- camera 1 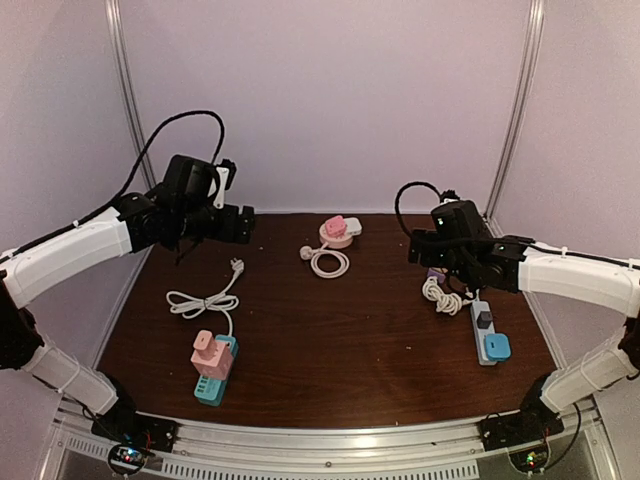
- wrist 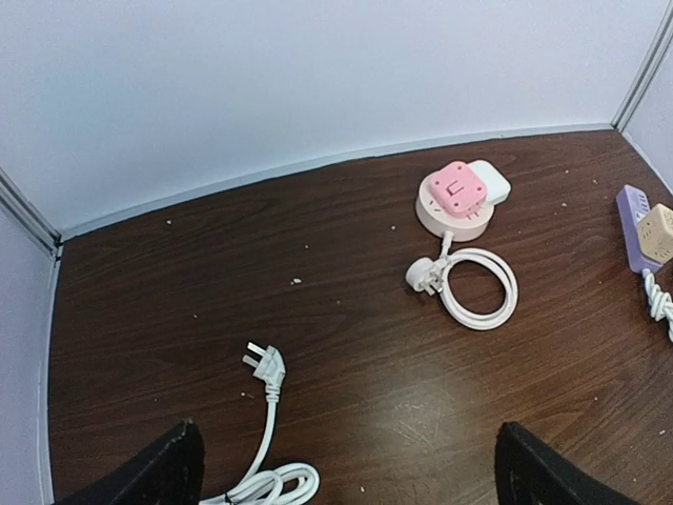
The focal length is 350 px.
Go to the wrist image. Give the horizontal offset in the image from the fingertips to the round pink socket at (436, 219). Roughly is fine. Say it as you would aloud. Four inches right.
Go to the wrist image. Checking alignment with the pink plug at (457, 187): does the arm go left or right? Right.
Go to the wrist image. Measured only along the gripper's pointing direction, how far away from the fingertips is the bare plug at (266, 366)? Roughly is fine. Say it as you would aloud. Eight inches.
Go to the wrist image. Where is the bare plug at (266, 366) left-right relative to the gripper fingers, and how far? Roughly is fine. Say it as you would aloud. Three inches left.
